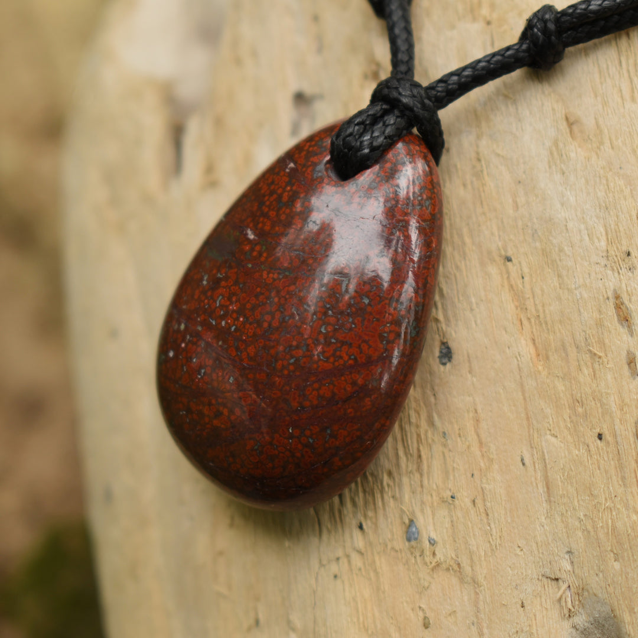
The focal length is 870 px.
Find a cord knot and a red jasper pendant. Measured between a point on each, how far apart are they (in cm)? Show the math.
Cord knot: pixel (386, 126), depth ≈ 7.2 cm
Red jasper pendant: pixel (304, 323), depth ≈ 7.0 cm
Offset in the image plane ≈ 1.8 cm
Depth offset = 7.2 - 7.0 = 0.2 cm
Straight-line distance = √(offset in the image plane² + depth offset²) = √(1.8² + 0.2²) = 1.8 cm
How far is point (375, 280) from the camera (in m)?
0.070
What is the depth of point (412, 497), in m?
0.076
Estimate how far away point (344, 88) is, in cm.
8.7
